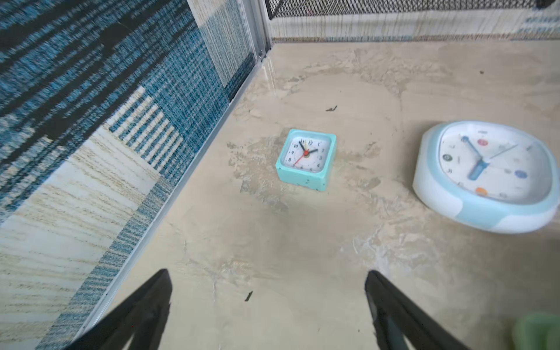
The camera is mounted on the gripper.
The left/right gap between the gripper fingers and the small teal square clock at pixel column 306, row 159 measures 4.0 centimeters right.
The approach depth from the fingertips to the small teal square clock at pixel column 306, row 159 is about 14.4 centimeters.
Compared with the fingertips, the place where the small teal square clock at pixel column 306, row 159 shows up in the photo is higher.
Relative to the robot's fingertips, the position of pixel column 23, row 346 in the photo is lower.
